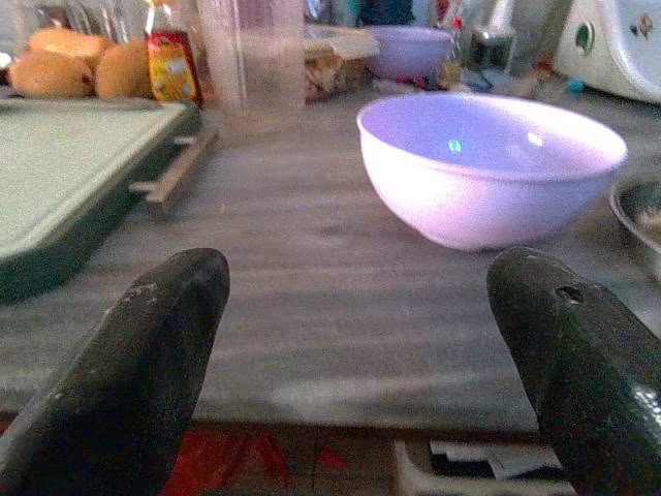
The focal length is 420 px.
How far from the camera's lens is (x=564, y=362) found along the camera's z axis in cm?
7.0

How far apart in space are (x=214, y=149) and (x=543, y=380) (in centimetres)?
33.2

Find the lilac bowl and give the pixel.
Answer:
[492, 166]

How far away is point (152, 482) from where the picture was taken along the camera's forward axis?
66mm

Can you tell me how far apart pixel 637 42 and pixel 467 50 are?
20.3cm

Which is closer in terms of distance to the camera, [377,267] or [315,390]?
[315,390]

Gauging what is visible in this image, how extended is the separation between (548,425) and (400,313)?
0.121 meters

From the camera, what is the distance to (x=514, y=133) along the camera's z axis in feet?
0.898

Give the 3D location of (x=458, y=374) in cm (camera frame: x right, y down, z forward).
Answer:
(5.0, 5.1, 16.9)

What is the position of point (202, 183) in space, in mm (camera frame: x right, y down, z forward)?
(-96, -48, 302)

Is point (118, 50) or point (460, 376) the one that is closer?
point (460, 376)

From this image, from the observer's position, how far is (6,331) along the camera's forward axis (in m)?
0.184

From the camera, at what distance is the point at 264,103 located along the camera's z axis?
39.5 centimetres

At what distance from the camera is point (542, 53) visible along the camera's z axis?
659mm

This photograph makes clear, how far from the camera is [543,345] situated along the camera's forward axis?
0.076 meters

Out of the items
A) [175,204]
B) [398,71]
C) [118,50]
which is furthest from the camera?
[398,71]

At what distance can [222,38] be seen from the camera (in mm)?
363

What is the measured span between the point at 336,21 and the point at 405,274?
536mm
